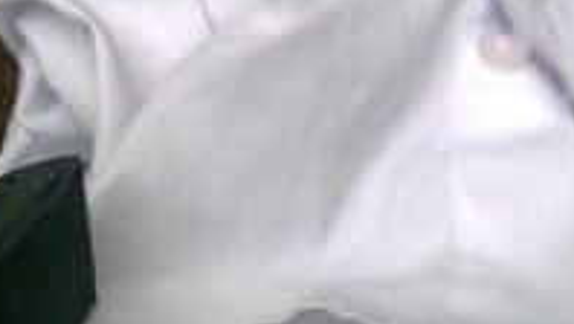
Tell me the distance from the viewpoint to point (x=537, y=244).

Roughly 9.2 centimetres from the viewpoint.

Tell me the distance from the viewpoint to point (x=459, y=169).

Roughly 9.9 centimetres from the viewpoint.

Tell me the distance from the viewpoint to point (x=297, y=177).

Roughly 9.6 centimetres from the viewpoint.

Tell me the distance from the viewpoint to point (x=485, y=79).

Roughly 10.4 centimetres from the viewpoint.

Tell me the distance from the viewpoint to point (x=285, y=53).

Roughly 9.2 centimetres from the viewpoint.

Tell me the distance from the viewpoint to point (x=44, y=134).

Roughly 16.7 centimetres from the viewpoint.

